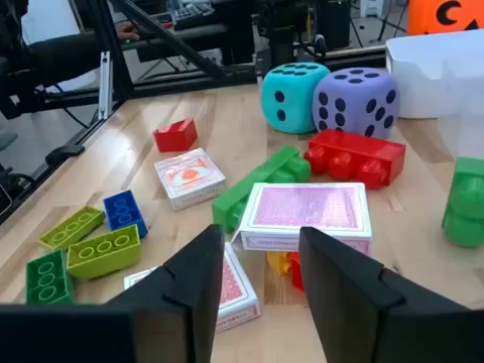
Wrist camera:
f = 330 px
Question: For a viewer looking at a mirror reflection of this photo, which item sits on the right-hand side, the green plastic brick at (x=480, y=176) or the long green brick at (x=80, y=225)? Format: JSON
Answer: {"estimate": "the long green brick"}

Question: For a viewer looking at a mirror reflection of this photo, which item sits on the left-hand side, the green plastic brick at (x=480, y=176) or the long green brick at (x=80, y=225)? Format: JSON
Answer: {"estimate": "the green plastic brick"}

